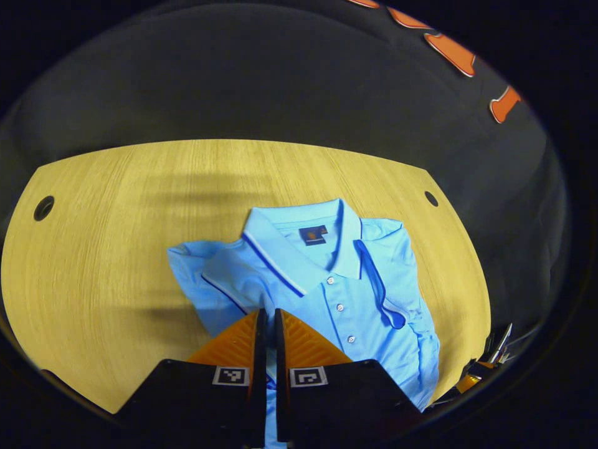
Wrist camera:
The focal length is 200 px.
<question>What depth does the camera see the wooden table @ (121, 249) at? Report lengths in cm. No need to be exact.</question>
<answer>15 centimeters.</answer>
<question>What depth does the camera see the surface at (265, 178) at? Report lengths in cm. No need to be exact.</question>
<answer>27 centimeters.</answer>
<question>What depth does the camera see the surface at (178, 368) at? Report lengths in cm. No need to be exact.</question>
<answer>5 centimeters.</answer>
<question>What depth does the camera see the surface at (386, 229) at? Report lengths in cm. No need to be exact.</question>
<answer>28 centimeters.</answer>
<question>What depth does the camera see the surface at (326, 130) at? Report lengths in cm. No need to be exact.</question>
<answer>34 centimeters.</answer>
